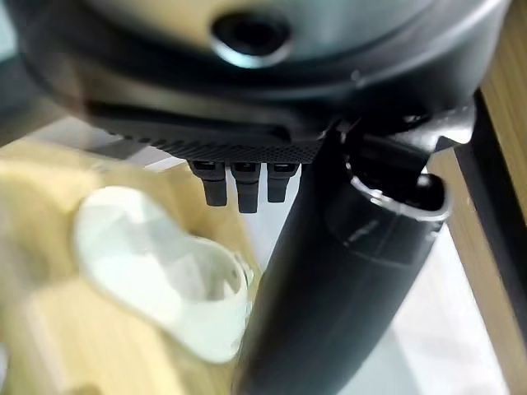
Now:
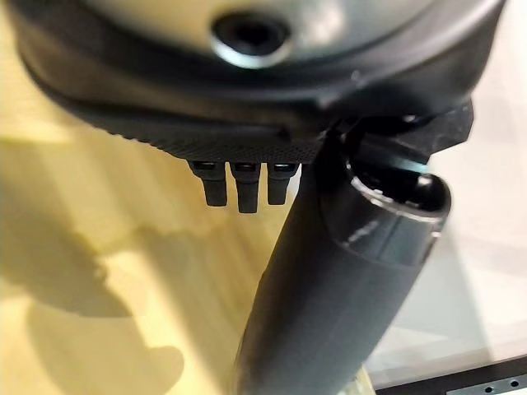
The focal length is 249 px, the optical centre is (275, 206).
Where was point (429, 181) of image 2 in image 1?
on the gripper
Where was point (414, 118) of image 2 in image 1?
on the gripper
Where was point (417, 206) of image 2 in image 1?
on the gripper
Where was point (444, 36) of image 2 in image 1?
on the gripper
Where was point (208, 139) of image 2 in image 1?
on the gripper
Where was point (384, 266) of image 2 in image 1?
on the gripper
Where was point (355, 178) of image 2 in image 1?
on the gripper
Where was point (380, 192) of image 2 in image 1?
on the gripper
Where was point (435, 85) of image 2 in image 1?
on the gripper
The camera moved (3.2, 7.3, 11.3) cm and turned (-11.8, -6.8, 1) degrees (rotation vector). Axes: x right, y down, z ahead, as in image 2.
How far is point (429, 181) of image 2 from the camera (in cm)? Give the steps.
In image 1: it moves with the camera, so can't triangulate
Estimated depth ≈ 6.2 cm
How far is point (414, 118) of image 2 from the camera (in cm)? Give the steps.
In image 1: it moves with the camera, so can't triangulate
Estimated depth ≈ 5.5 cm
